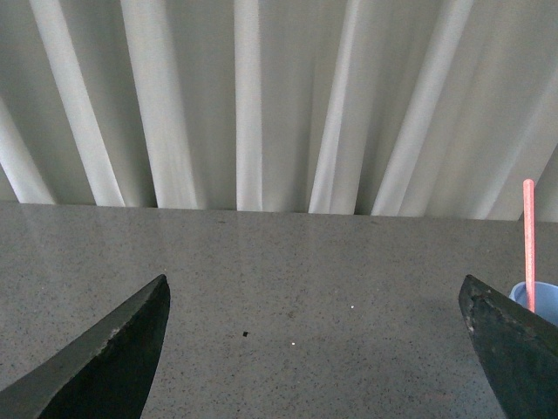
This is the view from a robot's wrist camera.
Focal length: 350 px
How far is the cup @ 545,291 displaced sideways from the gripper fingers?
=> 272 mm right
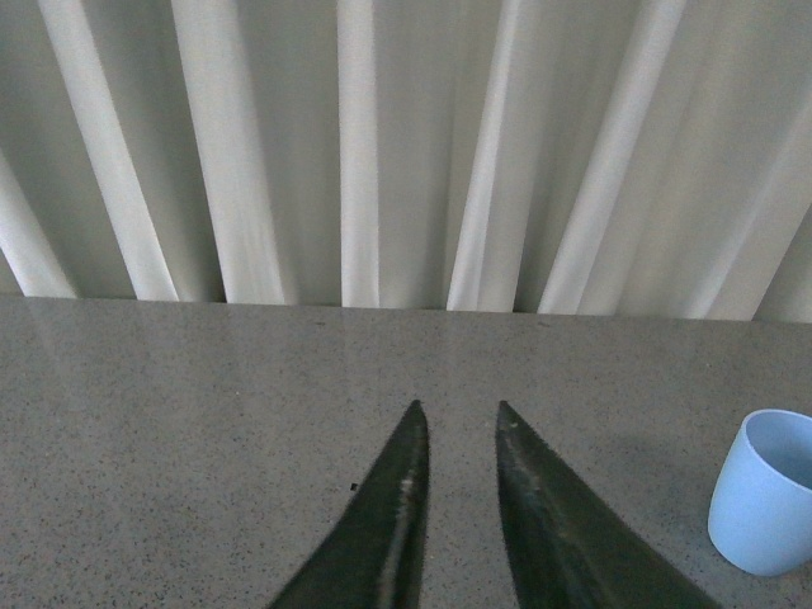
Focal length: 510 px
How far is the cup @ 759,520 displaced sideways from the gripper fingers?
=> 226 mm right
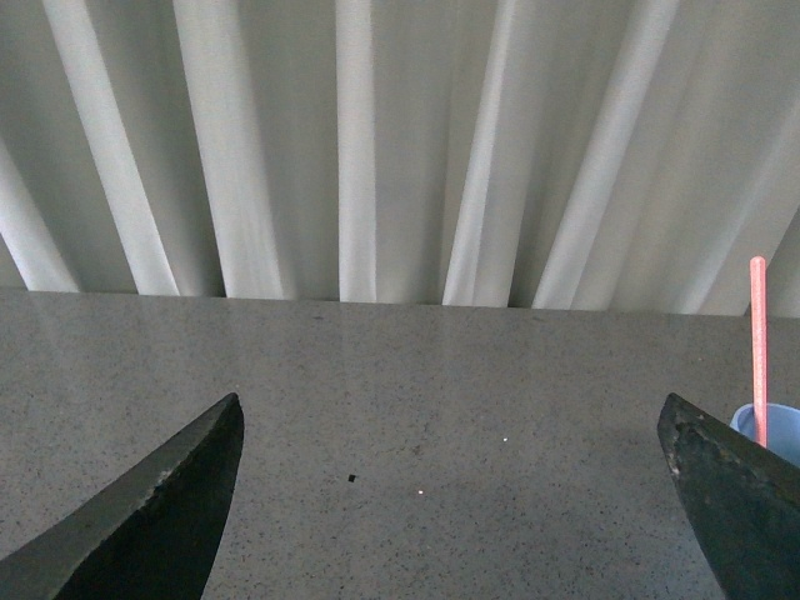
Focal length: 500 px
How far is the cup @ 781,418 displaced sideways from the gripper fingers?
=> 273 mm right
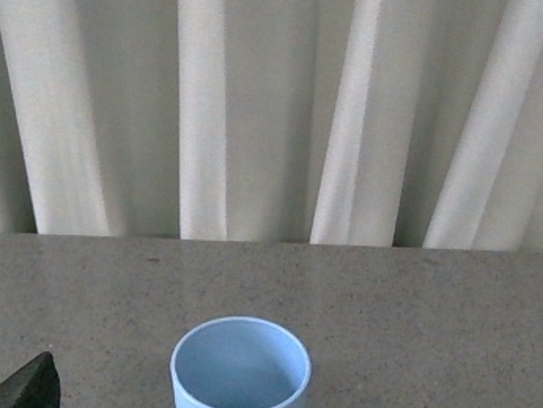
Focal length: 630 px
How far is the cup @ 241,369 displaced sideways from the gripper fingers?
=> 18 mm left
